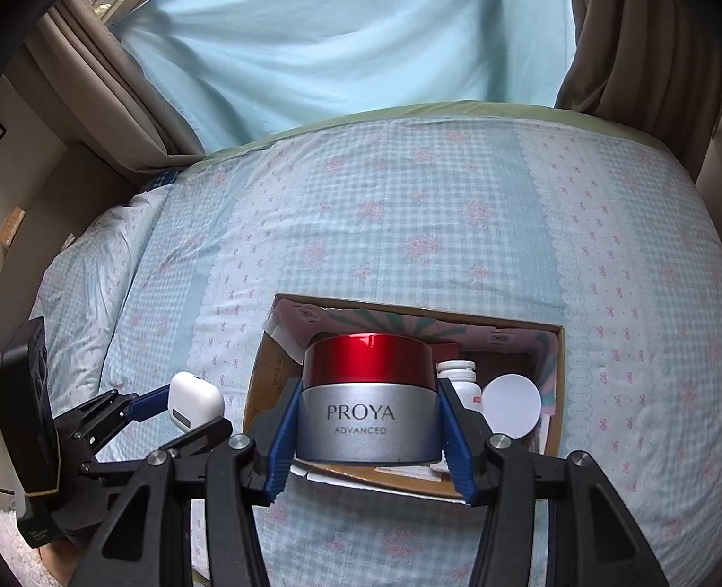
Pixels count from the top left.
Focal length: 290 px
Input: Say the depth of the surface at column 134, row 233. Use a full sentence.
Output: Seen from the camera, the surface at column 134, row 233 lies at a depth of 25.7 inches.
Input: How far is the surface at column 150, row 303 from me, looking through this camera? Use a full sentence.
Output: The surface at column 150, row 303 has a depth from the camera of 22.6 inches.
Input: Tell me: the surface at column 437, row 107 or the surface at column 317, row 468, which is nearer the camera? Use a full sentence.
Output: When the surface at column 437, row 107 and the surface at column 317, row 468 are compared by distance to the camera, the closer is the surface at column 317, row 468.
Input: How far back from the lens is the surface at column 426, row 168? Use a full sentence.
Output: In camera coordinates, the surface at column 426, row 168 has a depth of 18.6 inches.
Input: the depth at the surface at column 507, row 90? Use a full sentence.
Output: From where the picture was taken, the surface at column 507, row 90 is about 25.0 inches away.
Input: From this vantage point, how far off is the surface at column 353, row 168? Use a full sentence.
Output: In camera coordinates, the surface at column 353, row 168 has a depth of 20.8 inches.
